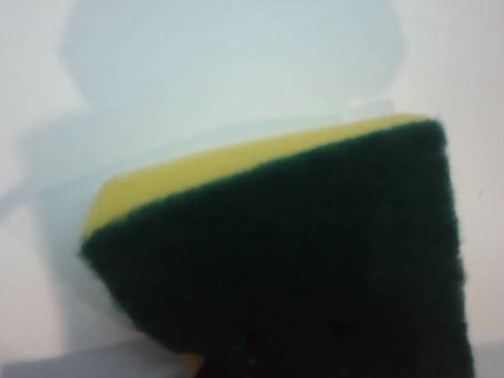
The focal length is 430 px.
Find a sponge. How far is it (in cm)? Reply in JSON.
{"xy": [300, 252], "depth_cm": 8.6}
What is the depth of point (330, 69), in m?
0.110
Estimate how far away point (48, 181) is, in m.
0.096
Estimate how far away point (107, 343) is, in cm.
10.0
